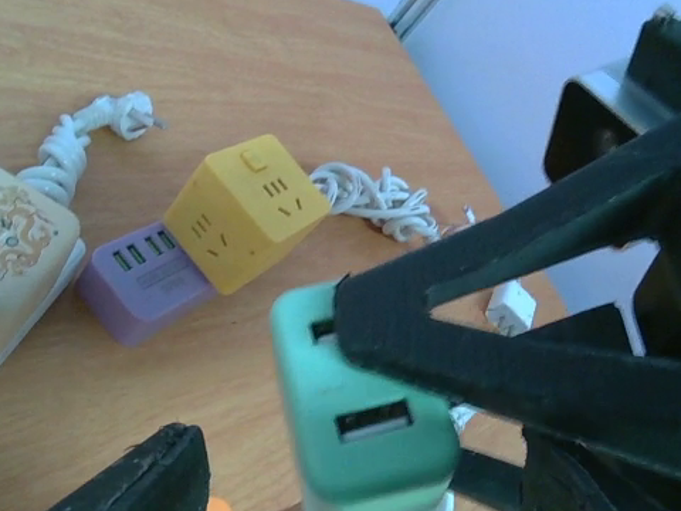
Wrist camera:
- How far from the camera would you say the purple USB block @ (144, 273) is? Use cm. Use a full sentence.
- In this image, the depth of the purple USB block @ (144, 273) is roughly 29.9 cm.
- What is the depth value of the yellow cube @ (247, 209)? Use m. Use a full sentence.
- The estimated depth of the yellow cube @ (247, 209) from the camera is 0.282 m.
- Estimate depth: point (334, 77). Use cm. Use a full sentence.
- Point (334, 77) has a depth from the camera of 59.3 cm.
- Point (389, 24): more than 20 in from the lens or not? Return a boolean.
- true
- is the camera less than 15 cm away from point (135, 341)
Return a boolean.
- false
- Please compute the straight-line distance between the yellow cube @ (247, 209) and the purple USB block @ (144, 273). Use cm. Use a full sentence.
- Between the yellow cube @ (247, 209) and the purple USB block @ (144, 273), the distance is 6.8 cm.
